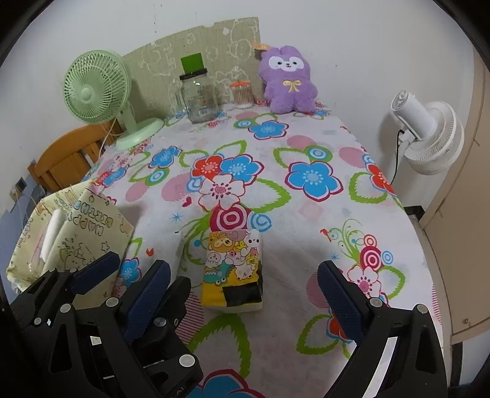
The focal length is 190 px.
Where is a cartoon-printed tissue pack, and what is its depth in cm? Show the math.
Pixel: (234, 269)
Endpoints: (204, 271), (261, 271)
Span in pixels = 261 - 204 = 57 px
Actual span ≈ 4.9 cm
Distance = focal length × actual span / span in pixels = 190 × 4.9 / 57 = 16.3 cm
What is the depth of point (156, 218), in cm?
24.2
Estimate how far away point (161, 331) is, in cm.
7.3
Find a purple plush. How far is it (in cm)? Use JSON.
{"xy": [288, 83], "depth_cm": 36.7}
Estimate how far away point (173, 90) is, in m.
0.489
